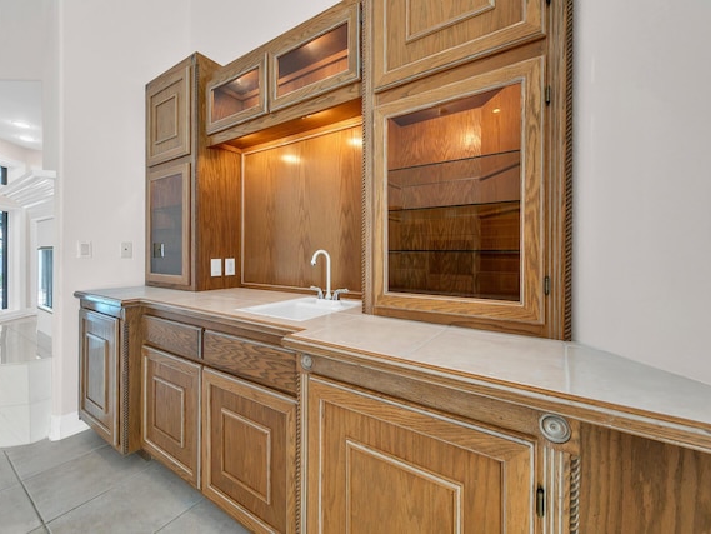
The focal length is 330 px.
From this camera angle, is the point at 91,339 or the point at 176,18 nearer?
the point at 91,339

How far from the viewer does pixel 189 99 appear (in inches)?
80.8

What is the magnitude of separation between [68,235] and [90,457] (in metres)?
1.33

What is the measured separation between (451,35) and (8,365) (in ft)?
10.4

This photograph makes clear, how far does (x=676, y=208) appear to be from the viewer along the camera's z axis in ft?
2.18

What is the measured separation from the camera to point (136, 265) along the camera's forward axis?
7.96ft

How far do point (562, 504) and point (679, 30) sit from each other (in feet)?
3.28

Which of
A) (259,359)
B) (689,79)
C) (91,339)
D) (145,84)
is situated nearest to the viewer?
(689,79)

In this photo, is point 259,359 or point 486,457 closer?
point 486,457

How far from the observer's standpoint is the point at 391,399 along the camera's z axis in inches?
33.2

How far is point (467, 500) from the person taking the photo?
28.8 inches

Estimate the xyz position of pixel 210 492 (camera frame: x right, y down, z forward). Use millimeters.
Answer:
(-610, 955, 1418)

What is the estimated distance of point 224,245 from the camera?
2237 millimetres

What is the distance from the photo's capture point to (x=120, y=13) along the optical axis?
233cm

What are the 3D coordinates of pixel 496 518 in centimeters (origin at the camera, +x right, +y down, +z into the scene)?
(31, 55, 69)

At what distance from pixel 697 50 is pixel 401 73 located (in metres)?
0.83

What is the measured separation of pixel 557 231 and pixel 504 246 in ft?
0.58

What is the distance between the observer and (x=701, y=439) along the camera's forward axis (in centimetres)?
47

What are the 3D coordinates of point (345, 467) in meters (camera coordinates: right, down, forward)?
(-0.03, 0.57, 0.93)

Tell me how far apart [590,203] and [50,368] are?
3112mm

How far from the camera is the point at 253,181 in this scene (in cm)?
227

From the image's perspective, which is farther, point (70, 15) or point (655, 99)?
point (70, 15)

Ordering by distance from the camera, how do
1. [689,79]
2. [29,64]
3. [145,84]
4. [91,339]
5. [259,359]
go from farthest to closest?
1. [29,64]
2. [145,84]
3. [91,339]
4. [259,359]
5. [689,79]
